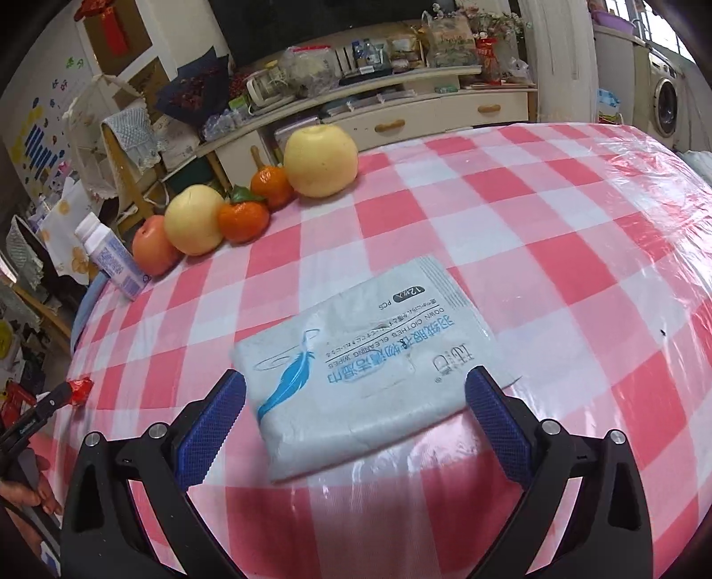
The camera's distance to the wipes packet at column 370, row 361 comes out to 133mm.
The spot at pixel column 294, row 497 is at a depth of 110mm.
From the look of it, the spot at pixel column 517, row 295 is 148mm from the camera.
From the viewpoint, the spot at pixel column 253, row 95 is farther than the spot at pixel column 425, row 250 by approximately 736mm.
